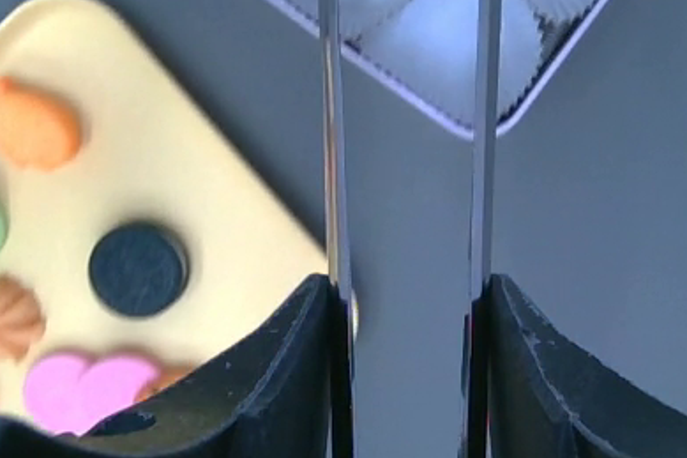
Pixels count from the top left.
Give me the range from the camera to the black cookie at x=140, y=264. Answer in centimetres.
approx. 32.7 centimetres
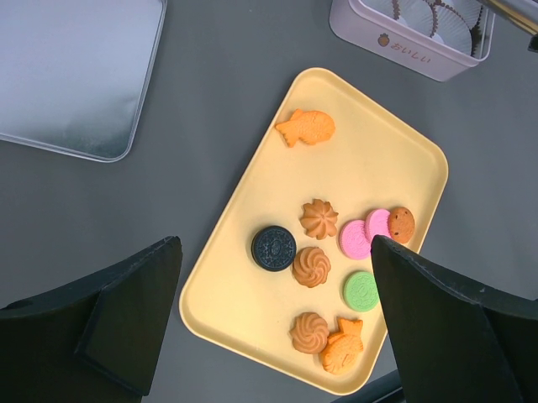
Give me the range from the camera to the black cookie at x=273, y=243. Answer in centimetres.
approx. 32.6 centimetres
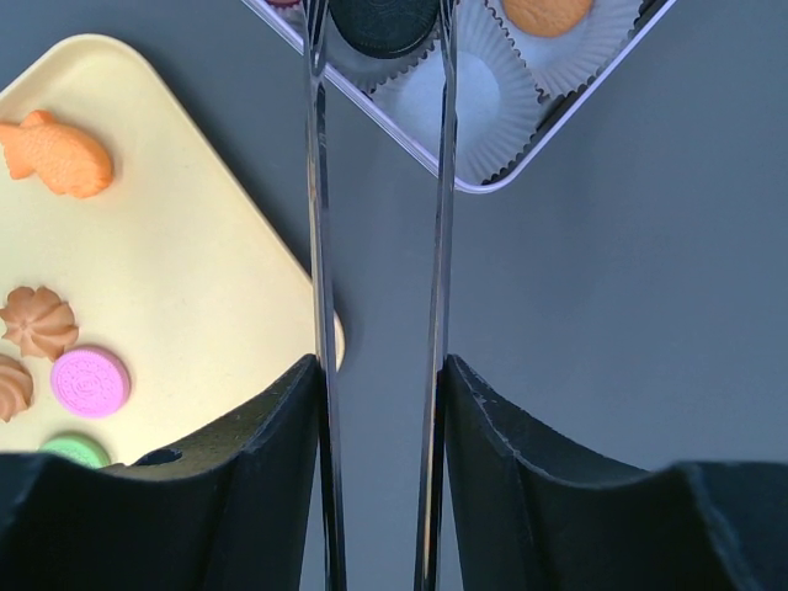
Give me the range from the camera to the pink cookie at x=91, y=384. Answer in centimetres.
approx. 28.2 centimetres
